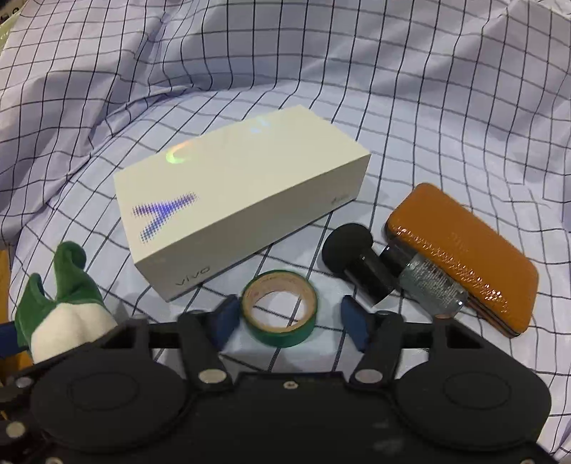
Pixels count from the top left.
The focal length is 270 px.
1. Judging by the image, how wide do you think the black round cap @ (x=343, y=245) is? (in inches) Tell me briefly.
The estimated width of the black round cap @ (x=343, y=245) is 0.9 in.
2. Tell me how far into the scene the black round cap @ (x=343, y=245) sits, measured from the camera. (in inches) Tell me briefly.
The black round cap @ (x=343, y=245) lies at roughly 6.7 in from the camera.
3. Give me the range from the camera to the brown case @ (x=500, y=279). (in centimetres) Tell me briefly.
The brown case @ (x=500, y=279) appears at a camera distance of 15.9 cm.
